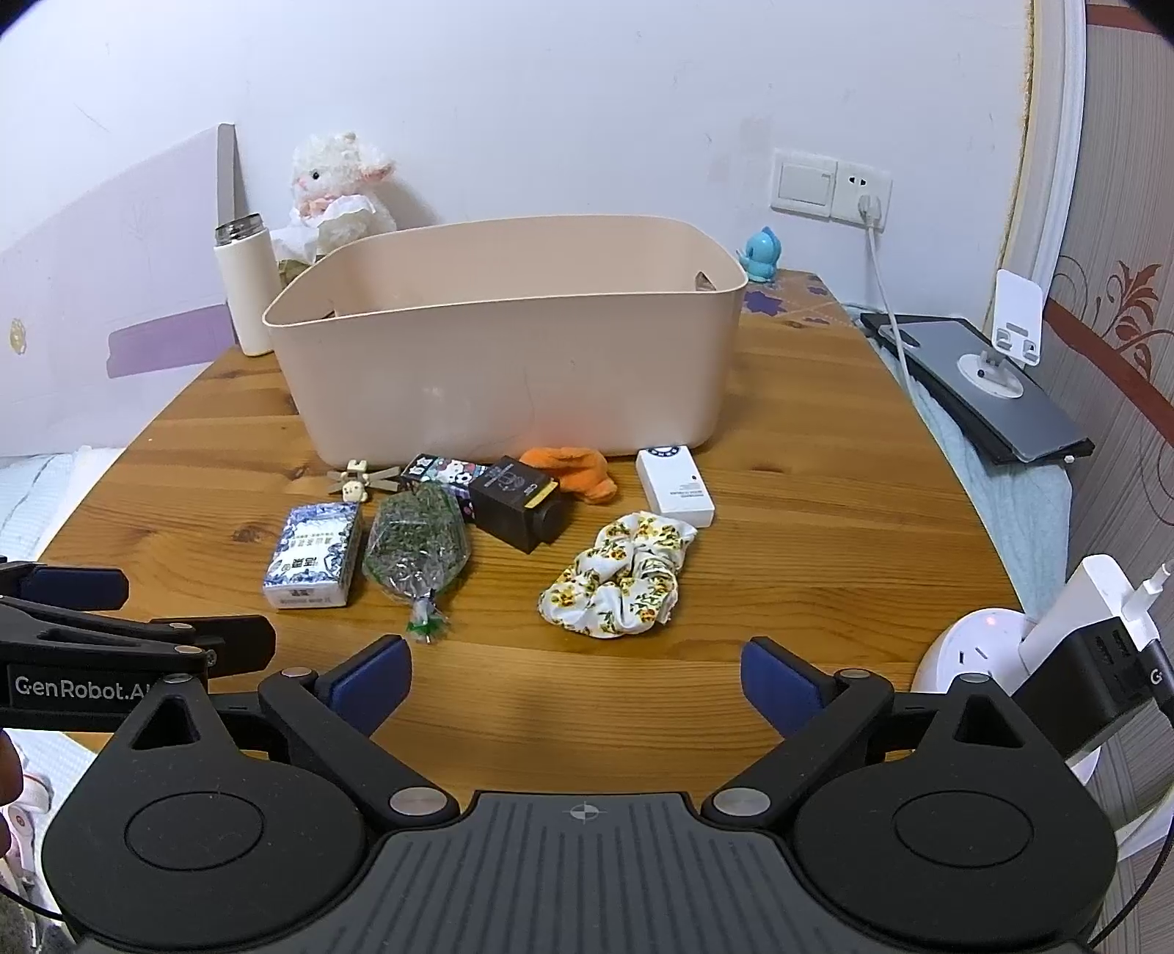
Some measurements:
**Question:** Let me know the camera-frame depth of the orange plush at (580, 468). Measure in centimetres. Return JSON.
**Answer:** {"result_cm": 30}

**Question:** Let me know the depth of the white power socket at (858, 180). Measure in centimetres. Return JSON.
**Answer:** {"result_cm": 57}

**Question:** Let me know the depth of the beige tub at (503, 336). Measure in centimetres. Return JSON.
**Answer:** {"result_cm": 27}

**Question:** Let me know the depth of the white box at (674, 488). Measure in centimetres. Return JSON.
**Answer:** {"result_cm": 31}

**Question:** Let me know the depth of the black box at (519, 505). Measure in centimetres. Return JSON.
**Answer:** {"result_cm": 28}

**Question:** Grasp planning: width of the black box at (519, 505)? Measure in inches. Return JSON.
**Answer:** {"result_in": 2}

